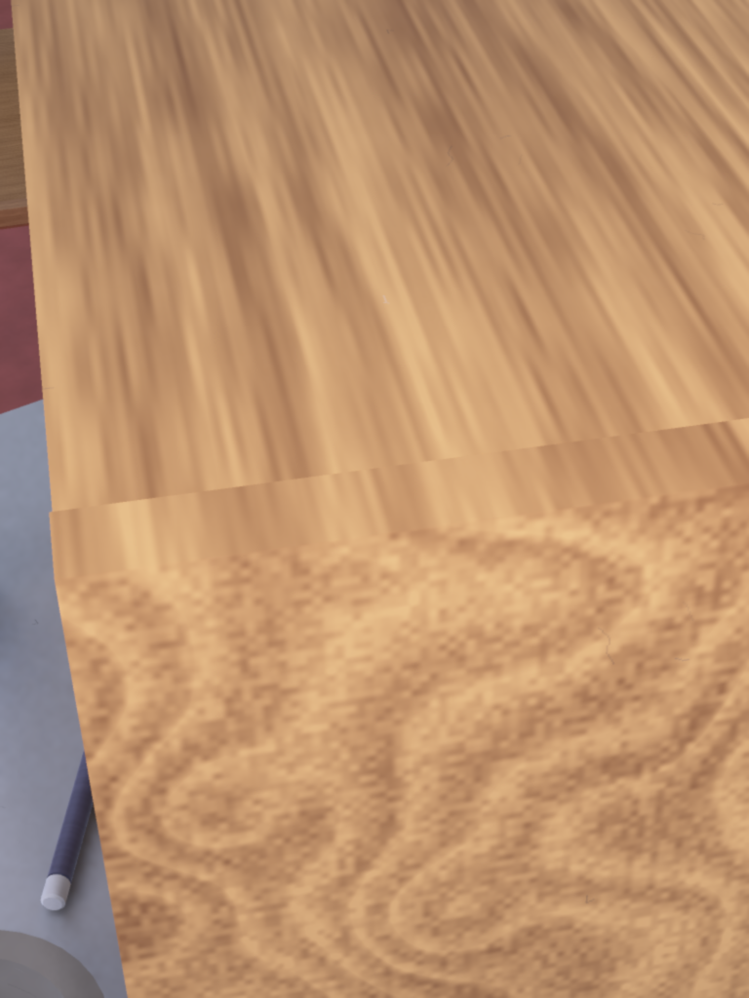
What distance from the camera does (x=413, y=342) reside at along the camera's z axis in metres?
0.338

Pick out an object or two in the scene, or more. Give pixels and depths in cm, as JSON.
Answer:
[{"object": "pen", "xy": [68, 841], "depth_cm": 69.4}]

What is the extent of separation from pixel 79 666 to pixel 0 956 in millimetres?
371

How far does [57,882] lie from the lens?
0.678 meters

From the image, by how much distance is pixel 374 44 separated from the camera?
0.444 meters

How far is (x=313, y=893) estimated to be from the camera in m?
0.343

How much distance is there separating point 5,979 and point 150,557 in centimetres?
39.7

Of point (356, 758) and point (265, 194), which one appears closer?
point (356, 758)

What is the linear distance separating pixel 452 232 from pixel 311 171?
4.1 centimetres

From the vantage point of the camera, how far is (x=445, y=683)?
1.037 ft

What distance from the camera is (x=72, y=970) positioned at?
62.8cm

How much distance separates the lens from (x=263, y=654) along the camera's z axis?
30.4cm

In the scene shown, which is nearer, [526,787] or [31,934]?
[526,787]

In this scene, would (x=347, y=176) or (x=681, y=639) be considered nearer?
(x=681, y=639)

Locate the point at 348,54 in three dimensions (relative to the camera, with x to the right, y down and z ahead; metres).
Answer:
(-0.006, -0.108, 0.440)

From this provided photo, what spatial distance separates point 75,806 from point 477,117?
0.388 metres

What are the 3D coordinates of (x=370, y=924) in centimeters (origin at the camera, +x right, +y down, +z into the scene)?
(-0.1, 8.3, 35.2)

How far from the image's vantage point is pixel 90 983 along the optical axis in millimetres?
623
